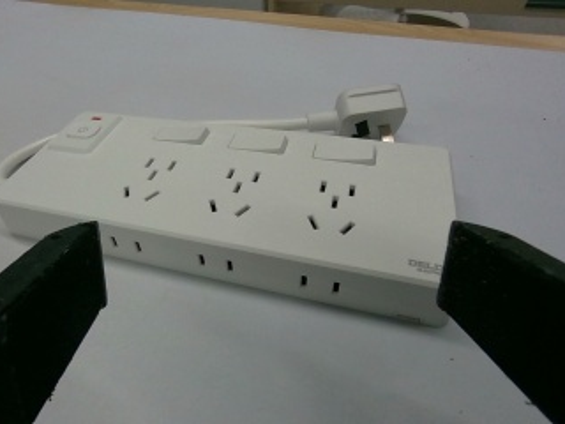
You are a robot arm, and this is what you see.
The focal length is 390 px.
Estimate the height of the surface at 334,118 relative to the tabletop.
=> 2.0 cm
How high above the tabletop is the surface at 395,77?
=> 0.0 cm
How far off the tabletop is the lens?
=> 13.9 cm
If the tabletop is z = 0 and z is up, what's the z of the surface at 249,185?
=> 2.4 cm
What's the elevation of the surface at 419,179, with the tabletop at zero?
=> 2.4 cm
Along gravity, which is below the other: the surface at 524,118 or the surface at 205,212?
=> The surface at 524,118
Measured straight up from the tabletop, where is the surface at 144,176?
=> 2.4 cm
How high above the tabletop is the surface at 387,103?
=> 3.1 cm
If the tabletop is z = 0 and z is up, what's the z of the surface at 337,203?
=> 2.3 cm
